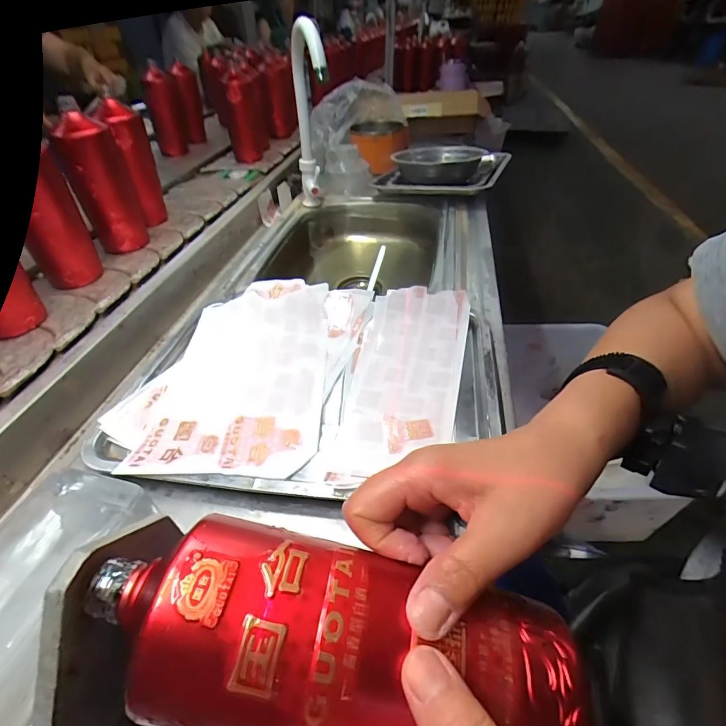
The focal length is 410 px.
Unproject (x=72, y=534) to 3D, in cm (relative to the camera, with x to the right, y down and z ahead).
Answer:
(-20.6, 12.1, 28.8)

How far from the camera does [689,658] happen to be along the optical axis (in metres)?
0.236

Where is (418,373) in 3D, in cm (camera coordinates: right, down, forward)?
(6.2, 1.2, 45.1)

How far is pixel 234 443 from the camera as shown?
1.288 feet

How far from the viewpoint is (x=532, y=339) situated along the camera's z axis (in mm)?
1250

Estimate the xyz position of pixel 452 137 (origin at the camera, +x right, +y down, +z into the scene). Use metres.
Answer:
(0.322, -0.812, 1.466)

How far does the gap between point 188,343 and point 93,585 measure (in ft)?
1.162

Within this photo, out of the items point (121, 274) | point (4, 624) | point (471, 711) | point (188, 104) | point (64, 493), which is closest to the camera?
point (471, 711)

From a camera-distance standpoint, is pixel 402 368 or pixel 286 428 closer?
pixel 286 428

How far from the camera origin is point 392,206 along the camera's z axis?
908 mm

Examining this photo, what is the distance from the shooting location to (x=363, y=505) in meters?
0.198

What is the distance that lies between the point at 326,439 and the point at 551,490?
0.800ft

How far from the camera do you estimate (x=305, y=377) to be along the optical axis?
0.464 m

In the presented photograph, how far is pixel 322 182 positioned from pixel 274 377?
0.667 metres

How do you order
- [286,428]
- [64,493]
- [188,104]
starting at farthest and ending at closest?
[188,104], [286,428], [64,493]

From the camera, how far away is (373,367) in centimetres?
46.7

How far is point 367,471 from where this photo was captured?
35.4 cm

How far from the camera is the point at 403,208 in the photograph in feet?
2.963

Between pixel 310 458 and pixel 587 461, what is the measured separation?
239 millimetres

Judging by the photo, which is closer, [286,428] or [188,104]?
[286,428]

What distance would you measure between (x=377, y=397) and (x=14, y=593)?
0.311 m

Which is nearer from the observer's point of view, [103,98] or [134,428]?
[134,428]

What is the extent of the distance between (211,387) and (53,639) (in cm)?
29.7
